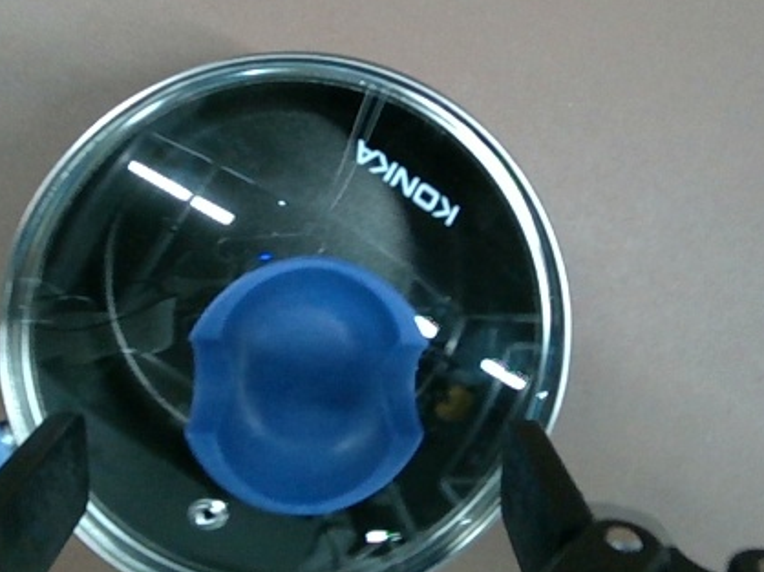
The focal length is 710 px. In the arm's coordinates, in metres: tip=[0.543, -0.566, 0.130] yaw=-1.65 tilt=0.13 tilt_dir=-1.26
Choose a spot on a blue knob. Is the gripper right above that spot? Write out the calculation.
Blue knob: pixel (298, 388)
Going straight down, the gripper lands at: (295, 455)
Error right in the picture ≈ 0.002 m
Error up in the picture ≈ 0.014 m
Picture right, in the arm's axes = (cos(yaw), sin(yaw)) = (cos(-1.65), sin(-1.65)) = (-0.079, -0.997)
Picture up, in the arm's axes = (-sin(yaw), cos(yaw)) = (0.997, -0.079)
Move = error right × picture right + error up × picture up = 0.002 × (-0.079, -0.997) + 0.014 × (0.997, -0.079) = (0.014, -0.003) m
New position = tip + move = (0.543, -0.566) + (0.014, -0.003) = (0.557, -0.569) m
Length of the move = √(0.014² + (-0.003)²) = 0.014 m
Lined up (within 0.02 m)? 0.014 < 0.02, so yes
